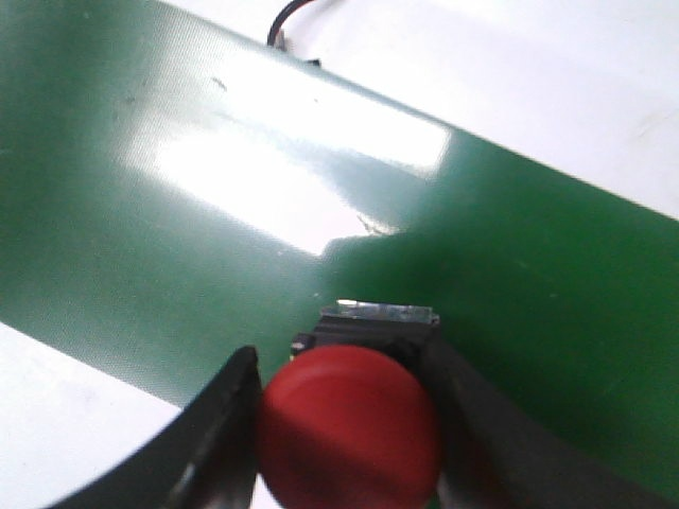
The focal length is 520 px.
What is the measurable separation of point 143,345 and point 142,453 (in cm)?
15.3

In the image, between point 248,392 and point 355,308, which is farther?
point 355,308

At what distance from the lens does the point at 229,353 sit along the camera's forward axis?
216 mm

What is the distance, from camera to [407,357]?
0.11 m

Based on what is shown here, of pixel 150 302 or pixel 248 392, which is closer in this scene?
pixel 248 392

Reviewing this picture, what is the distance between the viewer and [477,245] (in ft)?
0.69

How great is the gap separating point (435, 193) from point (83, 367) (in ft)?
0.72

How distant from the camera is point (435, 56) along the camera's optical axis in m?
0.28

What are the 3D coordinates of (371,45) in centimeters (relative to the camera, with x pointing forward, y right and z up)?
(28.4, 1.9, 10.7)

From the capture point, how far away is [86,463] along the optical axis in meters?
0.29

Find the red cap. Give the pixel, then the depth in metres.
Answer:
(350, 429), 0.093 metres

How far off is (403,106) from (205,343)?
0.13m

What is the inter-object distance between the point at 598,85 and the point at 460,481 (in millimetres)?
253

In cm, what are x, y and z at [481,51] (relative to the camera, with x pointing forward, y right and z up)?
(28.0, 7.7, 10.1)

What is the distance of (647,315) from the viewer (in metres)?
0.20

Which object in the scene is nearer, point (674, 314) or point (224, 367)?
point (224, 367)

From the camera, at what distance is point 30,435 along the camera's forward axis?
0.966 ft

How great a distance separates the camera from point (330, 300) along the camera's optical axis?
8.38 inches
